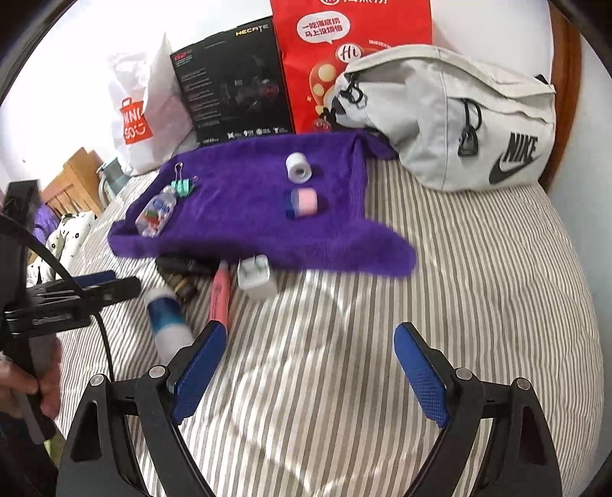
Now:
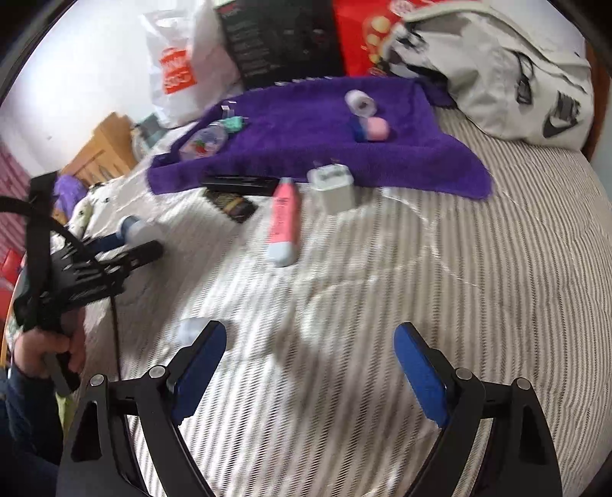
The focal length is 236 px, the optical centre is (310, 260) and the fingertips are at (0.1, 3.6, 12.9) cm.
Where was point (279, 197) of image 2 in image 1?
[217, 283]
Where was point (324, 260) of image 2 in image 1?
[250, 346]
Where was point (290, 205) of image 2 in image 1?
[224, 293]
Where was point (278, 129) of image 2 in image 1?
[223, 197]
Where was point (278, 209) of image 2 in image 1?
[215, 296]
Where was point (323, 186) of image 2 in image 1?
[245, 283]
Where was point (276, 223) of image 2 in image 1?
[213, 309]
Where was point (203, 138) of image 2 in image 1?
[155, 207]
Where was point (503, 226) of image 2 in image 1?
[421, 303]
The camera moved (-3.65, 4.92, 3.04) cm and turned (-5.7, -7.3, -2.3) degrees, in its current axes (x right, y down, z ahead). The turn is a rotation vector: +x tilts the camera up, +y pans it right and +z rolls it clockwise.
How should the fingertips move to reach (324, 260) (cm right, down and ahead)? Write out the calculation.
Match in image 1: (250, 346)
Lens distortion: too large to triangulate
Depth by eye ~ 15.7 cm
Right of the camera = (x - centre x) * depth / focal length = (324 - 310) * 15.7 / 236 = 0.9 cm
Down from the camera = (y - centre y) * depth / focal length = (260 - 260) * 15.7 / 236 = 0.0 cm
From the fingertips = (right, down, depth) - fingertips = (0.9, 0.0, 15.7) - (0.1, 3.6, 12.9) = (0.8, -3.6, 2.8) cm
Would closing now pinch that exact spot? no
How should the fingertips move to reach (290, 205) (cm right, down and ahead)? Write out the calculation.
Match in image 1: (224, 293)
Lens distortion: small
With the camera's turn undone = (224, 293) rotated by (5.7, 7.3, 2.3) degrees = (257, 266)
Shift in y = 266 - 205 = 61 px
Pixels from centre = 266 - 260 = 6 px
Depth = (focal length * move down - pixels from centre * move ahead) / shift = (236 * 4.92 - 6 * 3.04) / 61 = (1161.12 - 18.24) / 61 = 1142.88 / 61 = 18.7 cm
Right of the camera = (x - centre x) * depth / focal length = (290 - 310) * 18.7 / 236 = -1.6 cm
Down from the camera = (y - centre y) * depth / focal length = (205 - 260) * 18.7 / 236 = -4.4 cm
From the fingertips = (right, down, depth) - fingertips = (-1.6, -4.4, 18.7) - (0.1, 3.6, 12.9) = (-1.7, -8.0, 5.8) cm
Would closing now pinch that exact spot? no
